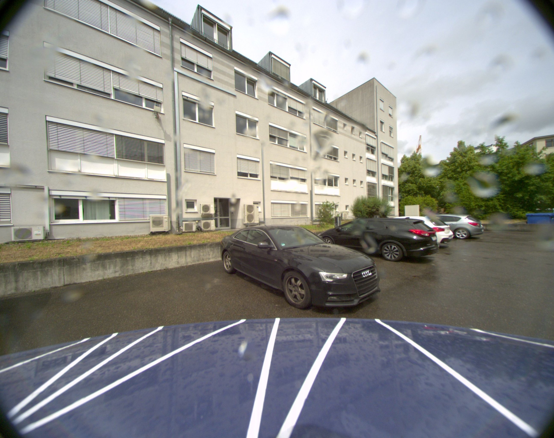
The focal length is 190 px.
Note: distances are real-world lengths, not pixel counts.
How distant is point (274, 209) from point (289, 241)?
10.0 meters

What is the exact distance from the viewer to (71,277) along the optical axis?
4.69m

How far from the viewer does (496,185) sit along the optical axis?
68.3ft

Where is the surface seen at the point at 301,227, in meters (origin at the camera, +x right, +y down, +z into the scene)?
(1.73, 0.48, 14.32)

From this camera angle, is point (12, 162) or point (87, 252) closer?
point (87, 252)

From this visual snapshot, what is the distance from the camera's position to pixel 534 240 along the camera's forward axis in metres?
10.8

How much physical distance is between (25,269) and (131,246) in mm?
3119

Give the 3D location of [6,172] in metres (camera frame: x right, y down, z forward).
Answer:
(-10.34, -1.86, 7.39)

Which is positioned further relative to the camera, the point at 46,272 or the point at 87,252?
the point at 87,252

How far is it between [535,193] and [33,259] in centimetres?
3385

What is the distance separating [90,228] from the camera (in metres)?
8.88

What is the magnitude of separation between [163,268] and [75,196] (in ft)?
21.6

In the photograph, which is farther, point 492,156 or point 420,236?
point 492,156

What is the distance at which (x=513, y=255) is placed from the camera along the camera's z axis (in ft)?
24.6

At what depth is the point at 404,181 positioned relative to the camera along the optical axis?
37.7m

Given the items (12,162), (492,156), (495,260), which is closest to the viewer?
(495,260)

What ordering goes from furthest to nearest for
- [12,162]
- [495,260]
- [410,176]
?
1. [410,176]
2. [12,162]
3. [495,260]

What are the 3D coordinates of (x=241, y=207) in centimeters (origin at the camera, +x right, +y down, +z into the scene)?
(-255, -97, 1368)

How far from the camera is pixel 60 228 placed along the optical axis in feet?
27.2

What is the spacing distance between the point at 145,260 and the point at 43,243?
6.01m

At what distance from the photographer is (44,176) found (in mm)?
7964

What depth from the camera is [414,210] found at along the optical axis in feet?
61.0

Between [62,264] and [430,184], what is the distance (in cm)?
4462
